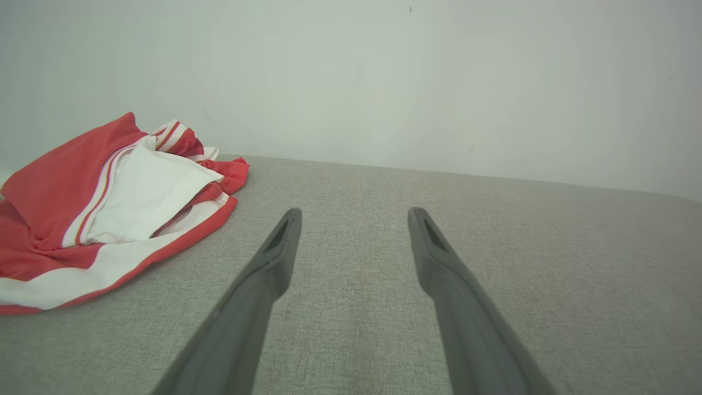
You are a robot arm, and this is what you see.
The spot at pixel x=279, y=276 further away than the spot at pixel x=596, y=153?
nope
Could you check which is nearer to the camera, the spot at pixel x=407, y=121 or the spot at pixel x=340, y=229?
the spot at pixel x=340, y=229
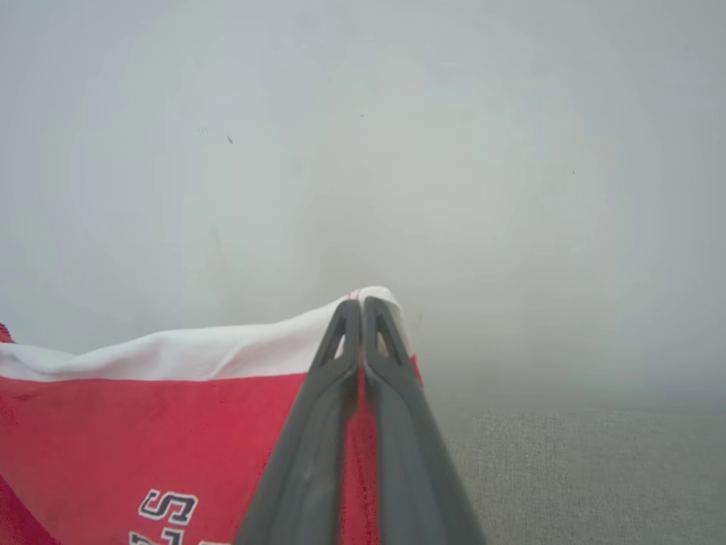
The spot at pixel x=170, y=43 further away than the spot at pixel x=708, y=40?
yep
Could you check which is nearer to the camera, the spot at pixel x=446, y=105 or the spot at pixel x=271, y=213?
the spot at pixel x=446, y=105
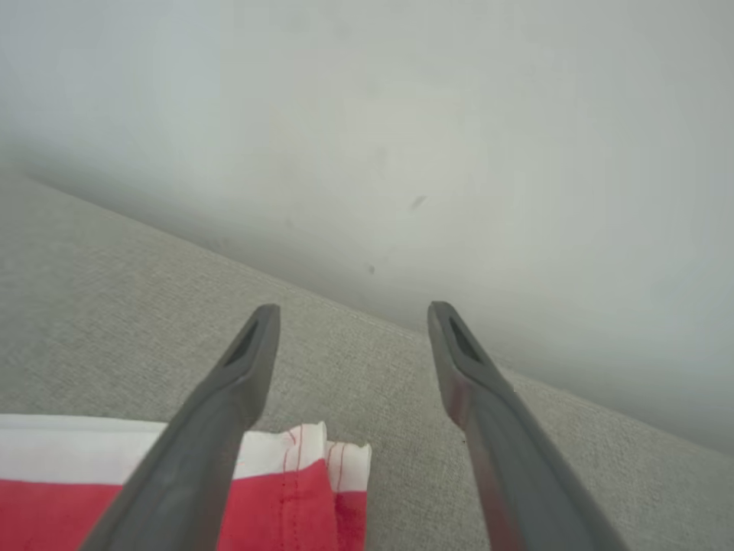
The spot at pixel x=462, y=248 further away than the spot at pixel x=453, y=92?
yep
Could you check which is nearer to the camera, the spot at pixel x=683, y=372 or the spot at pixel x=620, y=92?
the spot at pixel x=620, y=92
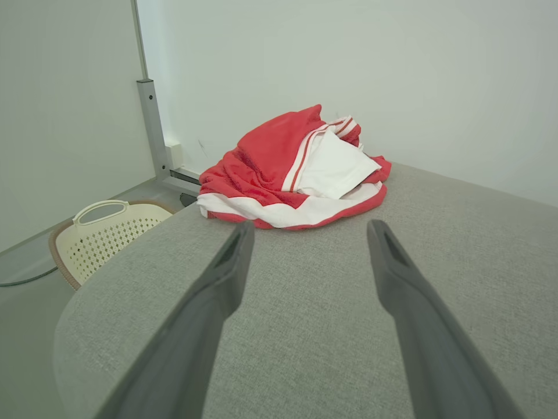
The spot at pixel x=171, y=349 further away than the spot at pixel x=310, y=275?
nope
Could you check which is nearer to the camera, the spot at pixel x=414, y=80 or the spot at pixel x=27, y=313?
the spot at pixel x=414, y=80
